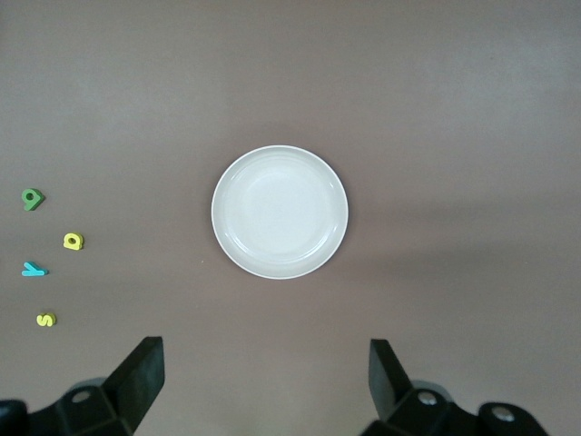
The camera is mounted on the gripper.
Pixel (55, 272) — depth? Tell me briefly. The camera is separated from pixel (55, 272) by 55.3cm.
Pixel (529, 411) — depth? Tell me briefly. The camera is separated from pixel (529, 411) by 59.7cm.
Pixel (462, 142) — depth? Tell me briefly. The camera is separated from pixel (462, 142) by 51.2cm.
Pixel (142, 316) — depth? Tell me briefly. The camera is separated from pixel (142, 316) by 56.9cm.
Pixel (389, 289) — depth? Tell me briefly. The camera is separated from pixel (389, 289) by 55.8cm.
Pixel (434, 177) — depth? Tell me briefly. The camera is separated from pixel (434, 177) by 52.2cm.
